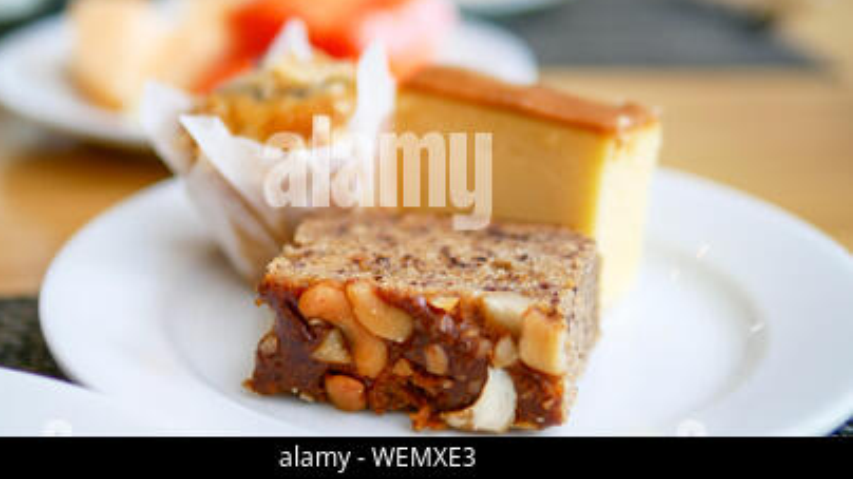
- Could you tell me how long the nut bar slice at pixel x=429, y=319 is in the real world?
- approximately 6.1 cm
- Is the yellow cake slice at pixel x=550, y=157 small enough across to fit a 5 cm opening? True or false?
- true
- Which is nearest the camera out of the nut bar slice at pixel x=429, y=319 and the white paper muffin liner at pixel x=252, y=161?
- the nut bar slice
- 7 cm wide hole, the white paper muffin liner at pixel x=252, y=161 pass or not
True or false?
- true
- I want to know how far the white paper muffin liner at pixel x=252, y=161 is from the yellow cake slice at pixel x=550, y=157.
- approximately 6.3 cm
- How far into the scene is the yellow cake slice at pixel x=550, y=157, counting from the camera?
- approximately 33.2 cm
